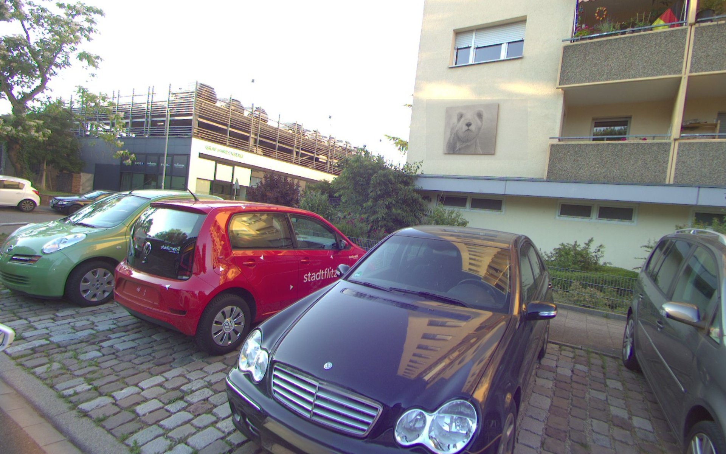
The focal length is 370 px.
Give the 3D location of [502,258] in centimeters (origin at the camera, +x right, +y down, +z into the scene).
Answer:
(131, 20, 356)

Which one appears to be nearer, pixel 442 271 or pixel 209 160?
pixel 442 271

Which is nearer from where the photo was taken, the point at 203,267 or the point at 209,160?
the point at 203,267

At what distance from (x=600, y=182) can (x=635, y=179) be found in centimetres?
84

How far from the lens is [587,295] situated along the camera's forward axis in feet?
23.9

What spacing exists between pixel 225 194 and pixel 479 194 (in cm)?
3845

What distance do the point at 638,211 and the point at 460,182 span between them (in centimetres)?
486

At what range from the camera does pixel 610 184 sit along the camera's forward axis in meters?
9.82

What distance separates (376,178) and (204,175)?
20891 mm

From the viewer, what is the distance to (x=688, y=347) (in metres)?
2.60

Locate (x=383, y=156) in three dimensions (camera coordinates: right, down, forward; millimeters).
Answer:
(612, -2563, 12331)

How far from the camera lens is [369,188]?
12.7 meters

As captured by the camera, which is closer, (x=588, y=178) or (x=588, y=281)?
(x=588, y=281)

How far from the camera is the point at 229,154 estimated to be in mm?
30178

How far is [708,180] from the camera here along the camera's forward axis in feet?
29.6

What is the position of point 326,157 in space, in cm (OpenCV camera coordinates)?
(-483, -968, 4712)

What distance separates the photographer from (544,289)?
367cm

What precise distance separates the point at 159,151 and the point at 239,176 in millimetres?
6239

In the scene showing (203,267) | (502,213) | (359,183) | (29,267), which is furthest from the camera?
(359,183)

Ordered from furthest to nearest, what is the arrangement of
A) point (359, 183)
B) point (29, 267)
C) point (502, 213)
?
point (359, 183)
point (502, 213)
point (29, 267)

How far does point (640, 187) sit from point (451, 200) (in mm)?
5414

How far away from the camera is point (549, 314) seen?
8.76 ft

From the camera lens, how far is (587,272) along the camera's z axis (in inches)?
353
